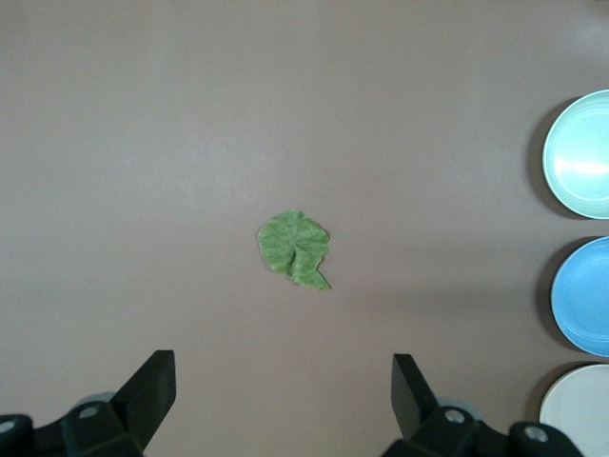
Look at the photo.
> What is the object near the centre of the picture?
A green leaf
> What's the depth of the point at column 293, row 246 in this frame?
approx. 61.5 cm
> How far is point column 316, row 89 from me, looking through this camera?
approx. 59.9 cm
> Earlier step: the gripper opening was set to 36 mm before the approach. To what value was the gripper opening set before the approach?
36 mm
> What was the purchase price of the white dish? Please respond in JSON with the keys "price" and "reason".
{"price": null, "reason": "The purchase price cannot be determined from the photo."}
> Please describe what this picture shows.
A green leaf lies on a plain greyish-brown surface, with three round dishes in light green, blue and white along the right edge and two black gripper fingers at the bottom.
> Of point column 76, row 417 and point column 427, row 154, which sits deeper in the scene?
point column 427, row 154
